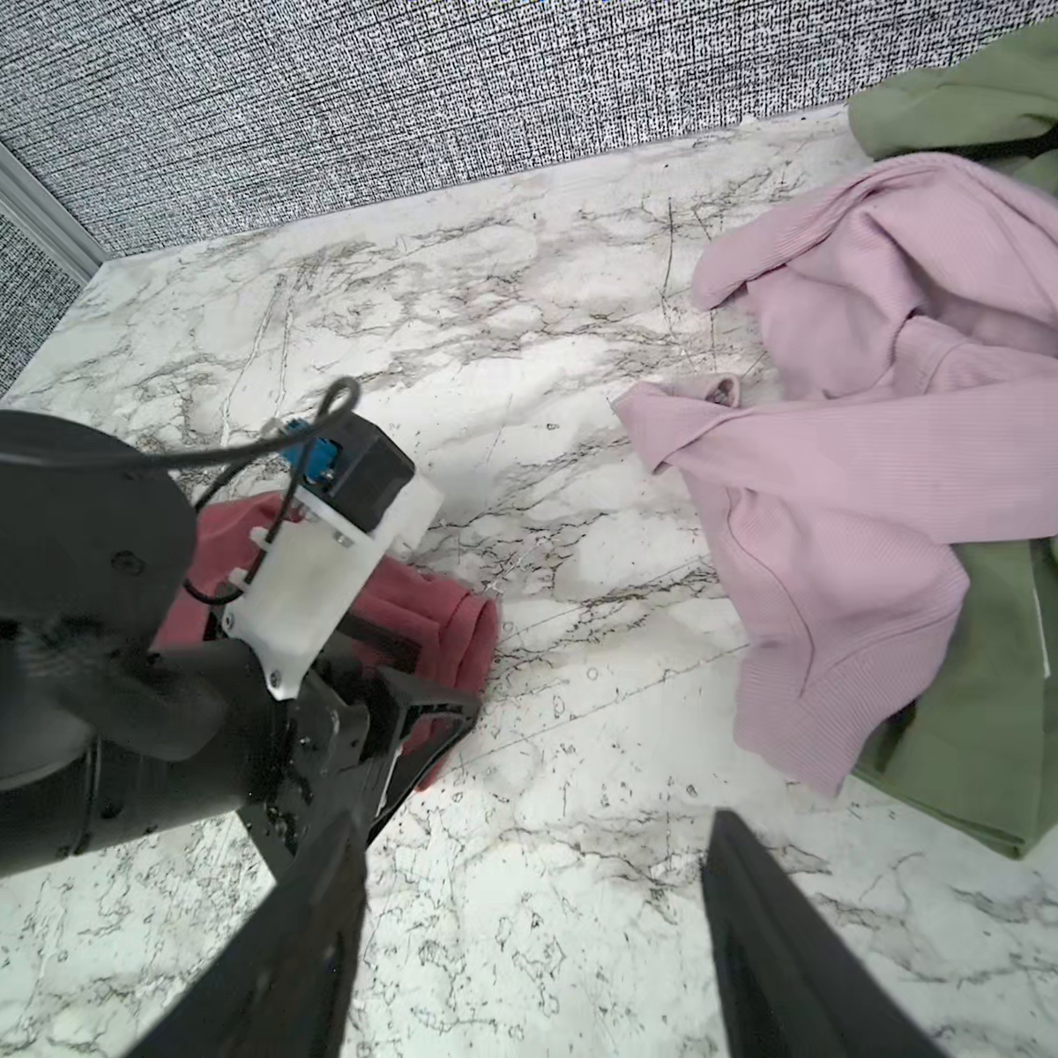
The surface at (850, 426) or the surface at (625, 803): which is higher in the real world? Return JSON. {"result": "surface at (850, 426)"}
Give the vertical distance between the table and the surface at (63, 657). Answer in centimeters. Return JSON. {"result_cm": 20.1}
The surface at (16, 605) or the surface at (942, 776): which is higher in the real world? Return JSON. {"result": "surface at (16, 605)"}
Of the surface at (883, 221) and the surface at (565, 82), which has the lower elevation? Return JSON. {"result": "surface at (565, 82)"}
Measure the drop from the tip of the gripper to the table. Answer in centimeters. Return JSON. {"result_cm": 17.9}
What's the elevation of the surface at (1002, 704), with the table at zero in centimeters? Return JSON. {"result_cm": 3.2}
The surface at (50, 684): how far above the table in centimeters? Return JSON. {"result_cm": 20.0}
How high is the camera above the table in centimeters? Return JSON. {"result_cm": 28.1}
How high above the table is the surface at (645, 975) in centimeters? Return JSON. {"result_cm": 0.0}
